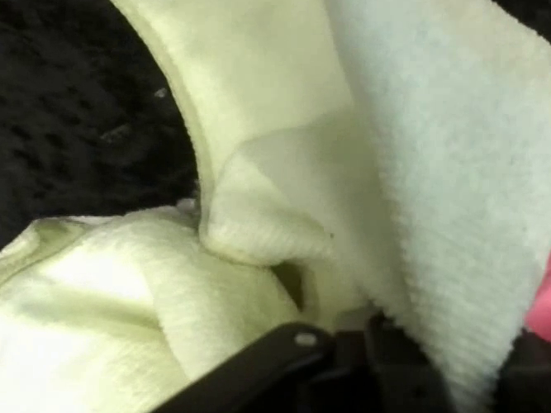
Operator: Say the depth of the spot at (37, 157).
Robot: 26.1 centimetres
Operator: how far away is the spot at (61, 151) from the camera in this shot
Robot: 26.0 centimetres
Operator: From this vantage point, how far off is the spot at (75, 30)?
Robot: 23.8 centimetres
Operator: Which one's nearer, the spot at (521, 247) or the spot at (424, 406)?
Robot: the spot at (424, 406)
